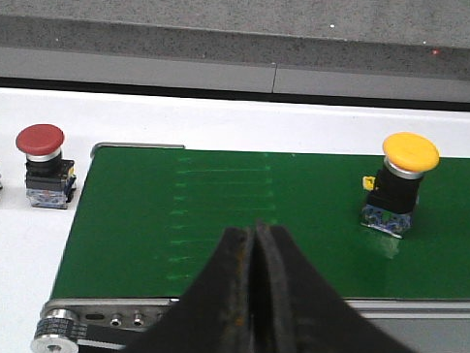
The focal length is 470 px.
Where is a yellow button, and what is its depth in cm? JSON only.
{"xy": [408, 150], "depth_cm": 33.9}
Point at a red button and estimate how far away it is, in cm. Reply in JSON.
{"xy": [40, 139], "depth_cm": 40.7}
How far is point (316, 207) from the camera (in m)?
0.382
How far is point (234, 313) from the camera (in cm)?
7.7
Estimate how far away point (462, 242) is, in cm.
36.6
